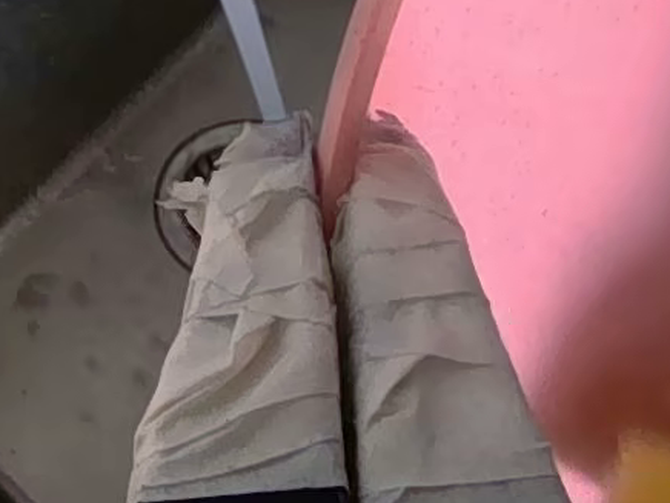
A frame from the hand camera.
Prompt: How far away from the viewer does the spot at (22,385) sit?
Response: The camera is separated from the spot at (22,385) by 0.564 meters.

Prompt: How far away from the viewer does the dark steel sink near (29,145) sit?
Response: The camera is separated from the dark steel sink near (29,145) by 0.568 meters.

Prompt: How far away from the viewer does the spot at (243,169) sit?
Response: The camera is separated from the spot at (243,169) by 0.118 meters.

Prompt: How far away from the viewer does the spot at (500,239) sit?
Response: The camera is separated from the spot at (500,239) by 0.166 meters.

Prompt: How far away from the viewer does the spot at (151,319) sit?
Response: The camera is separated from the spot at (151,319) by 0.584 meters.

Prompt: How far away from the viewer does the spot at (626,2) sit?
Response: The camera is separated from the spot at (626,2) by 0.165 meters.

